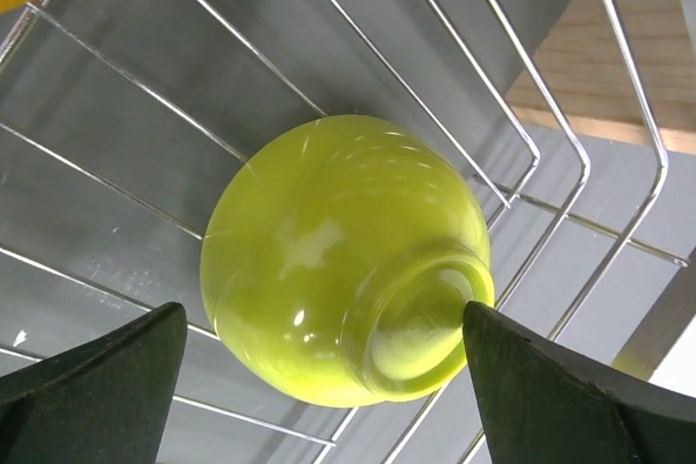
How far to the left or right of where the gripper is pointing is the dish rack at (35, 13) (centimetres)? Just the number. Positive means right.

-8.3

What is the projected distance from the fingertips to the dish rack along the approach direction (centimetres)? Just the number.

5.8

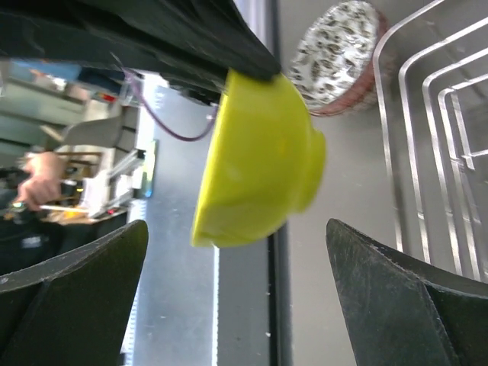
How far to the left or right of where the gripper is pointing is the patterned bowl at (331, 70) (centimetres)? Just the number. Count right as positive.

10.7

What is the projected distance from the fingertips to the patterned bowl at (331, 70) along the approach direction (centimetres)? Just the number.

24.9

